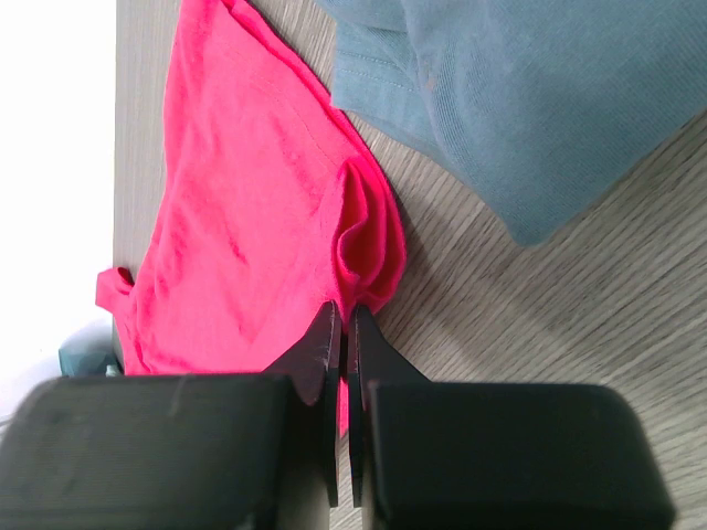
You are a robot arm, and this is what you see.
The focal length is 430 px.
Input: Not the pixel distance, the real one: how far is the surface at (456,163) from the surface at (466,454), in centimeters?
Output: Around 9.1 centimeters
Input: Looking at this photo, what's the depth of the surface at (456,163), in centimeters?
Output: Around 11.1 centimeters
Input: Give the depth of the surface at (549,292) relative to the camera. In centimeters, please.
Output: Around 13.5 centimeters
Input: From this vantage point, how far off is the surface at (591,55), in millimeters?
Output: Around 83 millimeters
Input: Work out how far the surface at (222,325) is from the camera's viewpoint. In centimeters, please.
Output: Around 31.8 centimeters
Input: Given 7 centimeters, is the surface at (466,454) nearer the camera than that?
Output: Yep
